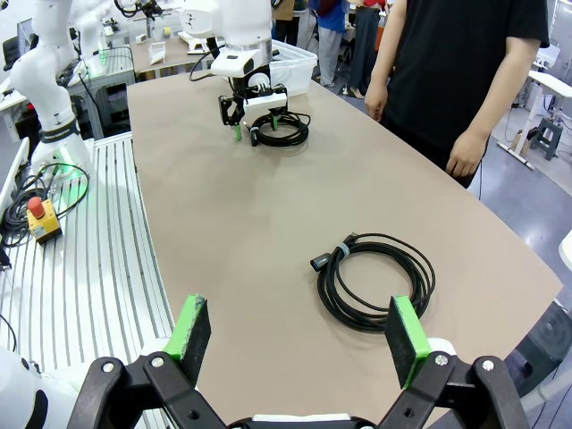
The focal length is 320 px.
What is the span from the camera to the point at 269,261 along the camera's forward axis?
0.449 m

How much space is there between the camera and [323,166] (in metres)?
0.629

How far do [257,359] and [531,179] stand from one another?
127.06 inches

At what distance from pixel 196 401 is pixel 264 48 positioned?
58.5cm

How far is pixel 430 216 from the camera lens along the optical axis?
1.766ft

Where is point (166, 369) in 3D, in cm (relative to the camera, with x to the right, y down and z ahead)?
(-3.5, 4.3, 8.3)

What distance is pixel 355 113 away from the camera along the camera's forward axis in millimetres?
830

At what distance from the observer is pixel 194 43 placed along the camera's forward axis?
196.7 cm

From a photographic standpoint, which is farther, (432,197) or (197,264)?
(432,197)

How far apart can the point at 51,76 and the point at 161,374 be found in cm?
91.3

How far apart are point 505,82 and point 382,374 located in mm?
667

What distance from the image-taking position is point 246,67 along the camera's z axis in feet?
1.677

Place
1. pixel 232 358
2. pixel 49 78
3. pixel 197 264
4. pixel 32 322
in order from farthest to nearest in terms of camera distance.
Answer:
pixel 49 78
pixel 32 322
pixel 197 264
pixel 232 358

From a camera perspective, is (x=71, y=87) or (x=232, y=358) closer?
(x=232, y=358)

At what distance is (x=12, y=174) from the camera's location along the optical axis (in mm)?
728

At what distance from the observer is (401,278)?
0.436 m

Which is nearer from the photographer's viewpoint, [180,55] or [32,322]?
[32,322]

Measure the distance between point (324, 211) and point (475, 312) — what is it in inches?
11.30

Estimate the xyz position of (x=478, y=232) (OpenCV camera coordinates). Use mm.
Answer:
(344, 20, 512)

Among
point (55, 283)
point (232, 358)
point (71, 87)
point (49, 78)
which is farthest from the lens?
point (71, 87)

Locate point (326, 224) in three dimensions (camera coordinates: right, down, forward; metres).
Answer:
(0.061, 0.005, 0.508)

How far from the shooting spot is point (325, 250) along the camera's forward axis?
468 mm

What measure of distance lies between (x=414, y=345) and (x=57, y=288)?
693 mm
